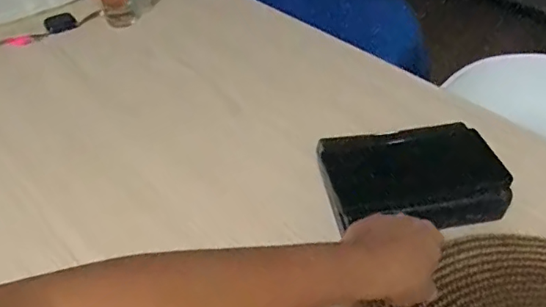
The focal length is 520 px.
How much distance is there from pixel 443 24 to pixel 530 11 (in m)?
0.354

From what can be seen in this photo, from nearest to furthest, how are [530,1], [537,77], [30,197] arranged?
[30,197] → [537,77] → [530,1]

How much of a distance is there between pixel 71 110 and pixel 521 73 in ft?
2.261

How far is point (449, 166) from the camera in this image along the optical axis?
1.595 ft

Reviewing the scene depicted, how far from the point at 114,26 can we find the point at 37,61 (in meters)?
0.121

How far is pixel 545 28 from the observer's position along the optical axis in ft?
7.112

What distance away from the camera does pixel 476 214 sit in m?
0.472

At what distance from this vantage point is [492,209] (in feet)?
1.547

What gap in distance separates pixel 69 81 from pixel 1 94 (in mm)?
91

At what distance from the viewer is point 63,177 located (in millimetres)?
749

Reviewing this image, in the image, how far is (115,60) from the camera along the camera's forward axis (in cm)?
76.4

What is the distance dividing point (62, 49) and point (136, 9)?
0.123 m

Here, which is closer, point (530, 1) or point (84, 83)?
point (84, 83)

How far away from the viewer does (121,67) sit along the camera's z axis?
0.766 metres

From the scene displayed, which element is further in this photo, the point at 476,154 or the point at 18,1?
the point at 18,1

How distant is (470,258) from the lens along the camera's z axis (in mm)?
460

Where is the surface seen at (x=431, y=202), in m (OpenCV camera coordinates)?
(0.143, 0.044, 0.466)

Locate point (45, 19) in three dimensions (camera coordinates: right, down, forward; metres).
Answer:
(-0.339, -0.200, 0.771)

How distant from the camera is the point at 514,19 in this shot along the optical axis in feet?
7.359

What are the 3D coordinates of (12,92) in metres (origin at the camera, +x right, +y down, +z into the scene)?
(-0.358, -0.083, 0.712)

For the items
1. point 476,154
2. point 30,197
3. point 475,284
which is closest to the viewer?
point 475,284

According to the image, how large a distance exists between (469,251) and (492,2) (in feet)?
6.881

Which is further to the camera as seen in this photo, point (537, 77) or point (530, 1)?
point (530, 1)
